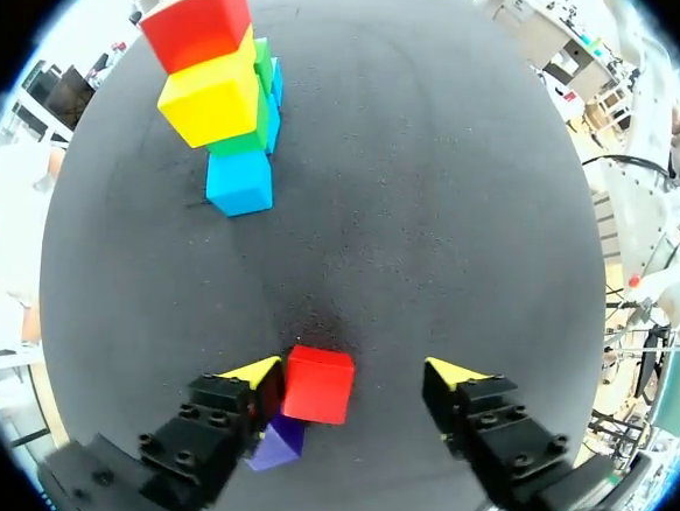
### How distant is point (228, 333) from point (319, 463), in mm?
Close to 102 mm.

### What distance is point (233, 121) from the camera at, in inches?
Point (233, 121) sits about 3.0 in away.

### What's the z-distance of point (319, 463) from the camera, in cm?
11.5 cm.

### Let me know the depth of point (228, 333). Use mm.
The depth is 128 mm.

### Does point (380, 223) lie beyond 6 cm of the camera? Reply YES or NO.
YES

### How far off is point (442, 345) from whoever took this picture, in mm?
Estimated at 131 mm.

